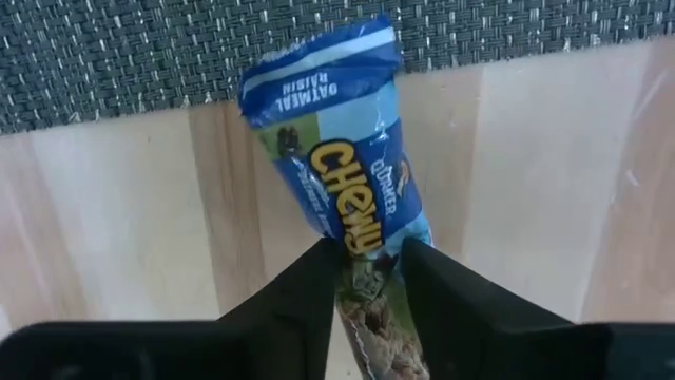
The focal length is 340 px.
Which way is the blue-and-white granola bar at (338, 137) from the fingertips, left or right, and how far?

Left by 0.4 inches.

